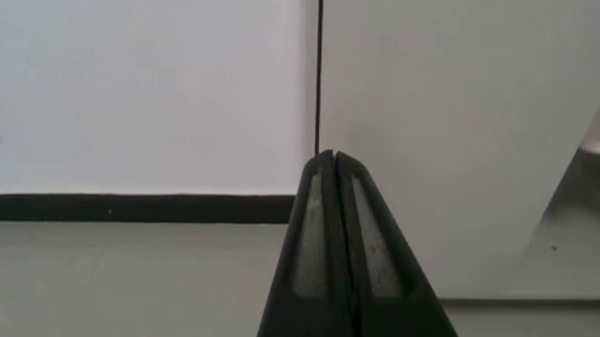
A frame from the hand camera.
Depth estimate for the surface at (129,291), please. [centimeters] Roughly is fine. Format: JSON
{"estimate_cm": 84}
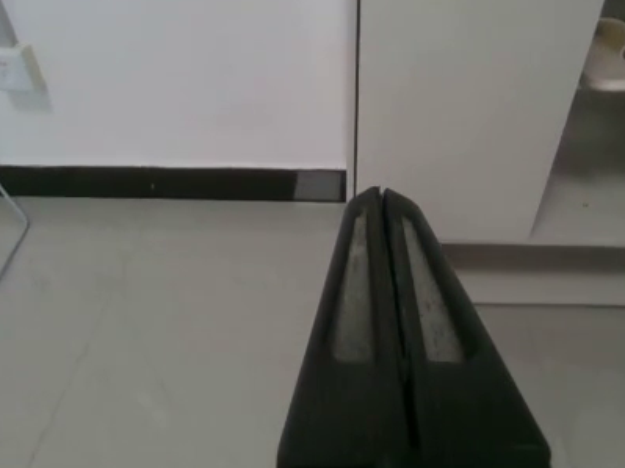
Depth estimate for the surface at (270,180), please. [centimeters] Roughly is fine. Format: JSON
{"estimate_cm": 114}
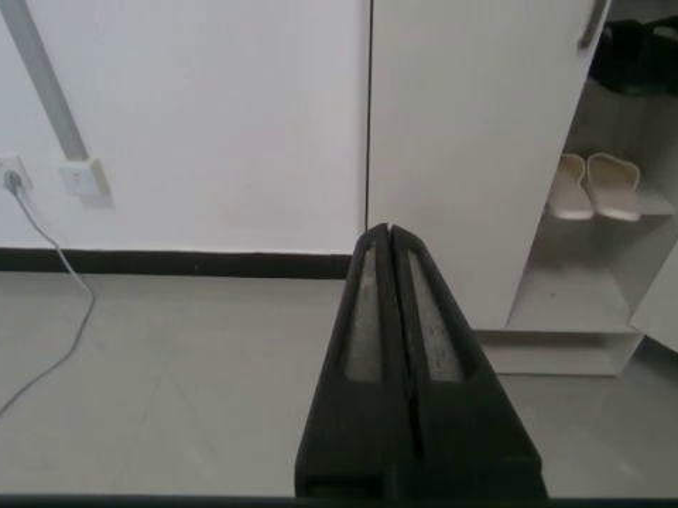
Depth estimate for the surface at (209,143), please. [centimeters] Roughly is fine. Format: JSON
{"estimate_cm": 103}
